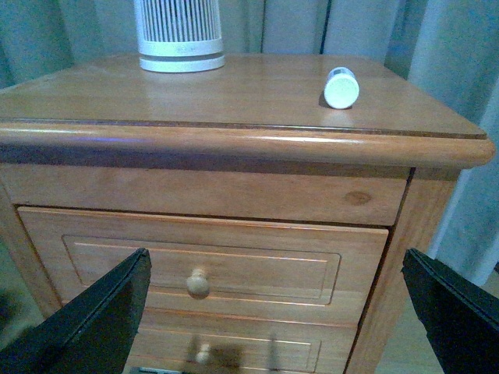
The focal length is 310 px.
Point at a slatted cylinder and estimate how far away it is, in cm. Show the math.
Position in the image: (179, 34)
Opposite edges: (137, 36), (221, 36)
Apparent size = 221 - 137 = 84 px
True size ~ 11.7 cm
Distance = focal length * true size / apparent size = 310 * 11.7 / 84 = 43.2 cm
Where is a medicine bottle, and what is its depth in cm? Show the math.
Position in the image: (341, 87)
Opposite edges: (323, 88), (359, 88)
Apparent size = 359 - 323 = 36 px
True size ~ 3.0 cm
Distance = focal length * true size / apparent size = 310 * 3.0 / 36 = 25.8 cm
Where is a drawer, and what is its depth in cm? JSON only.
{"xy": [203, 257], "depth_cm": 31.9}
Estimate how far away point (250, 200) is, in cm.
27.8
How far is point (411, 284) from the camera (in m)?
0.097
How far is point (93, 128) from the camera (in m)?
0.248
